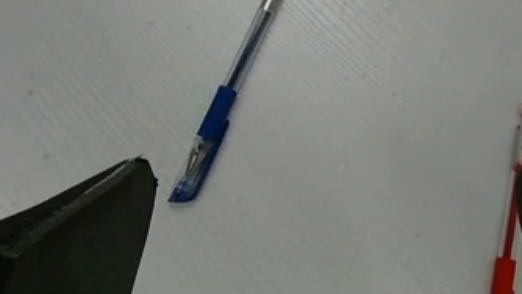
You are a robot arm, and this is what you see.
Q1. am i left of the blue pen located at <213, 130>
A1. No

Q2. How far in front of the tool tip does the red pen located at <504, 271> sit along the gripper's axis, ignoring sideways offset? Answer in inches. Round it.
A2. Approximately 2 inches

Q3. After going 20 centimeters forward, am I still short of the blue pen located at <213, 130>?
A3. No

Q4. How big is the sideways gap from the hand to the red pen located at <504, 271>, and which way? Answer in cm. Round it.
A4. 9 centimeters right

